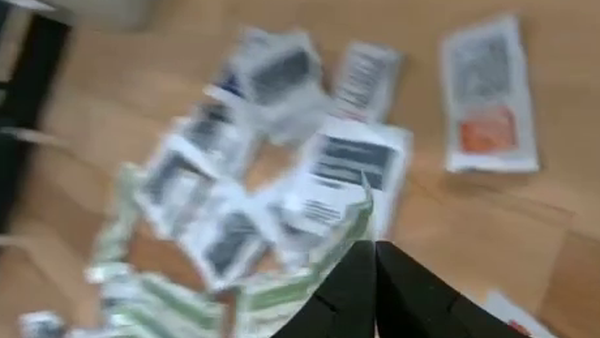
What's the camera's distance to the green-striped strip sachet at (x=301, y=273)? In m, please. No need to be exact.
0.20
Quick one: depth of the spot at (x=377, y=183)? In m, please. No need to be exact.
0.18
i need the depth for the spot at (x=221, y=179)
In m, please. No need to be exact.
0.25
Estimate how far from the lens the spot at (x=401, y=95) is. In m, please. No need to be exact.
0.19
